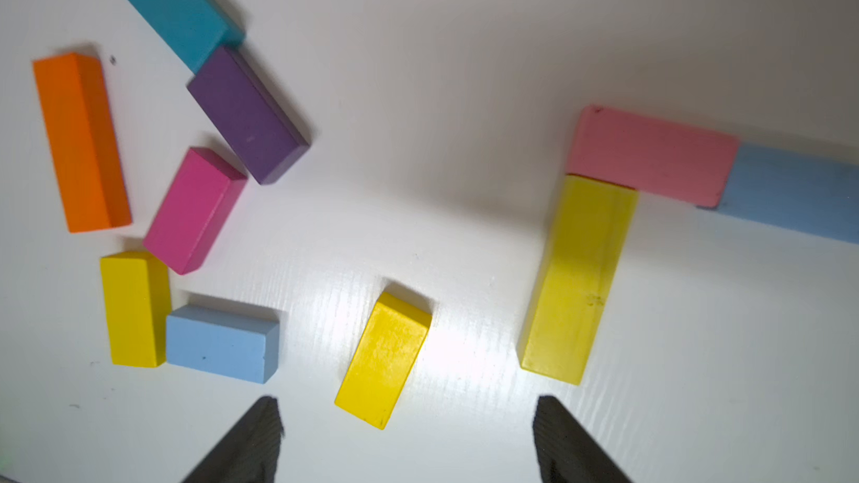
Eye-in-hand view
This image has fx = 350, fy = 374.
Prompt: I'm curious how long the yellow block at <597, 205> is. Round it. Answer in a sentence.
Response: End to end, the yellow block at <597, 205> spans about 9 cm.

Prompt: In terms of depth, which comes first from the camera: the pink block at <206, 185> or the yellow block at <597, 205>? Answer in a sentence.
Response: Of the pink block at <206, 185> and the yellow block at <597, 205>, the camera is closer to the yellow block.

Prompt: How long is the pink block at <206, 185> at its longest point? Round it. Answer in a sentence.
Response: From one end to the other, the pink block at <206, 185> is roughly 6 cm.

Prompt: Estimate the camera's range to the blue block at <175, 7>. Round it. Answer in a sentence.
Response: The scene depth at the blue block at <175, 7> is 18 cm.

